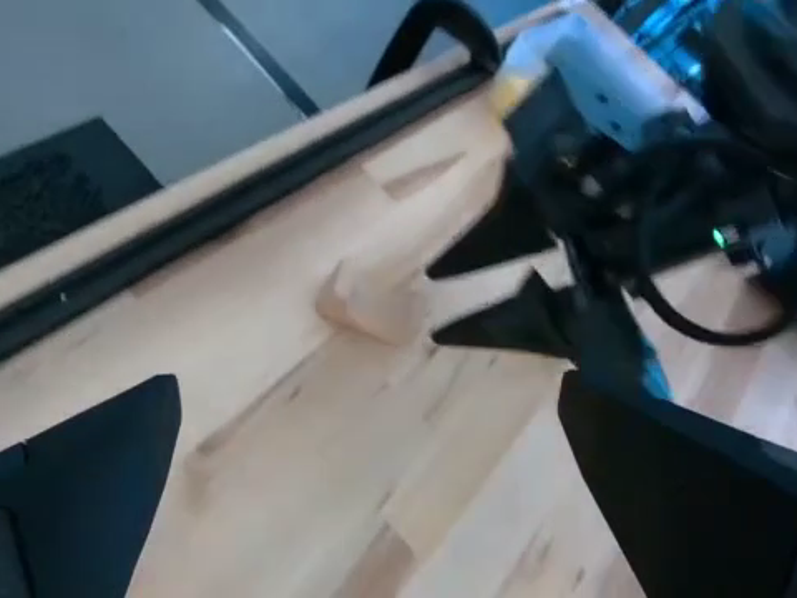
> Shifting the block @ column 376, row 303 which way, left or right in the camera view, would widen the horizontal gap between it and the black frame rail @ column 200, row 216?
right
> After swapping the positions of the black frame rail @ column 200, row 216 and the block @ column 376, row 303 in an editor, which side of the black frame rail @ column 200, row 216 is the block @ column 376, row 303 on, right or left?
left
